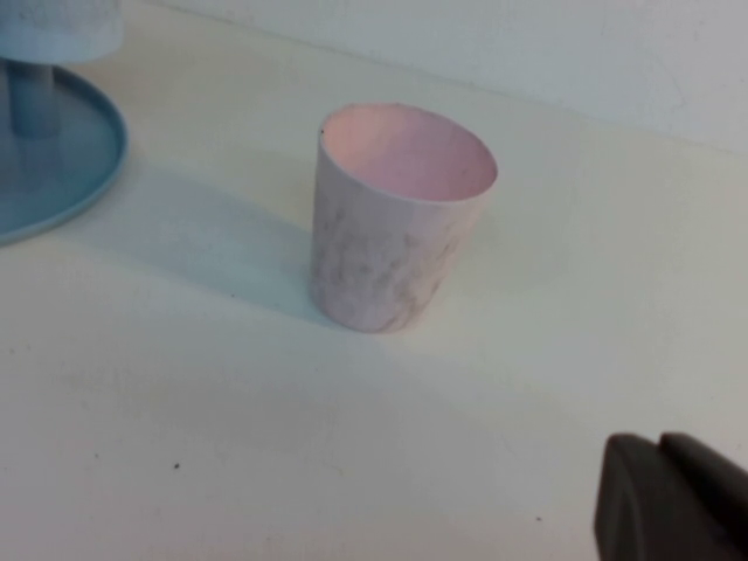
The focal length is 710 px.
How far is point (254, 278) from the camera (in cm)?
34.8
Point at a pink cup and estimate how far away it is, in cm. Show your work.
Location: (406, 178)
Opposite edges: (395, 330), (411, 107)
Apparent span = sqrt((411 - 395)^2 + (330 - 107)^2) = 224 px
Physical span ≈ 10.4 cm
Depth = focal length * physical span / apparent span = 710 * 10.4 / 224 = 33.0 cm
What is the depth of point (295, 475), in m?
0.272
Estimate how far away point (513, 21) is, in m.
0.561
